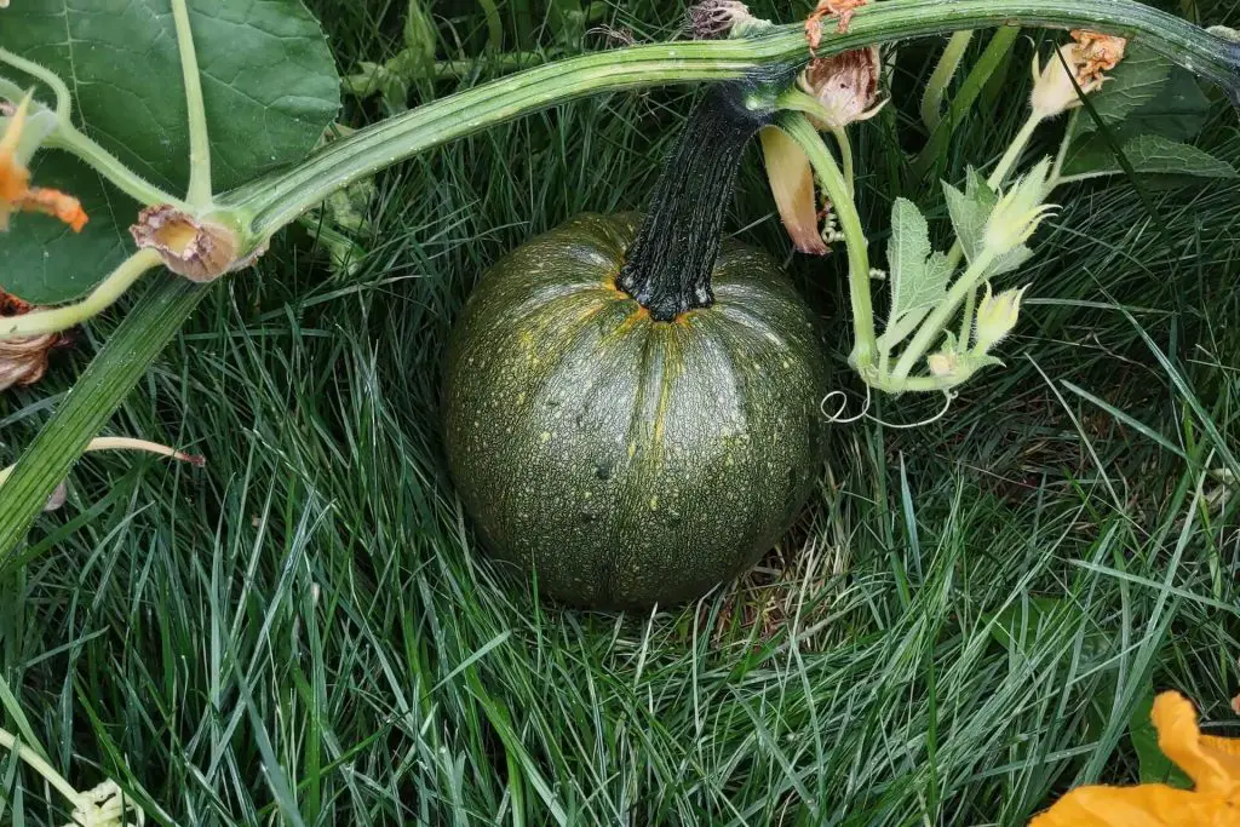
Quick check: width of the yellow flower petal at (792,190) in centimeters? Reply in plain English.
Around 1.9 centimeters across.
Planning a pinch grasp on the pumpkin stem at (690,207): how wide is it in centimeters? Reply in plain English.
Around 3.3 centimeters across.
How wide is the green pumpkin at (637,392), so I know how far to open the claw in centimeters? Reply in plain English.
About 17.5 centimeters across.
I'd like the real length of the green pumpkin at (637,392), please. Measure in centimeters. Reply in plain English.
24.8 centimeters end to end.
Which one is physically bigger: the yellow flower petal at (792,190), or the pumpkin stem at (690,207)? Reply in plain English.
The pumpkin stem is physically larger.
At what distance from the camera does the yellow flower petal at (792,190) appear in centimeters? Reply in plain English.
Maybe 82.0 centimeters.
